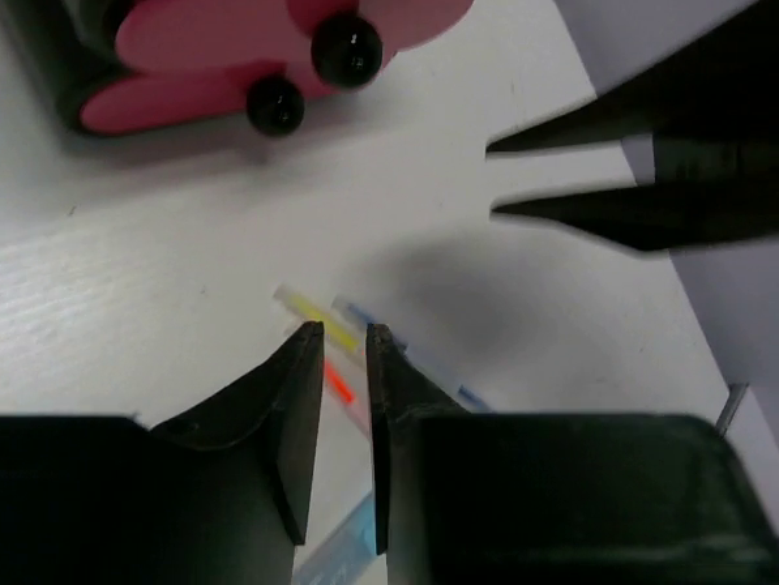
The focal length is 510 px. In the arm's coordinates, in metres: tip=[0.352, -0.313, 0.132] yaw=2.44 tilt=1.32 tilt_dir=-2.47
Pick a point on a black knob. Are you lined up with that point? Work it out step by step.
Black knob: pixel (347, 46)
Going straight down, the gripper lands at: (199, 384)
Error right in the picture ≈ 0.007 m
Error up in the picture ≈ 0.121 m
Picture right, in the arm's axes = (cos(yaw), sin(yaw)) = (cos(2.44), sin(2.44)) = (-0.764, 0.645)
Picture up, in the arm's axes = (-sin(yaw), cos(yaw)) = (-0.645, -0.764)
Move = error right · picture right + error up · picture up = 0.007 · (-0.764, 0.645) + 0.121 · (-0.645, -0.764) = (-0.083, -0.088) m
Goal = tip + move = (0.352, -0.313) + (-0.083, -0.088) = (0.269, -0.401) m
Length of the move = √((-0.083)² + (-0.088)²) = 0.121 m
Lined up (within 0.02 m)? 0.121 ≥ 0.02, so no
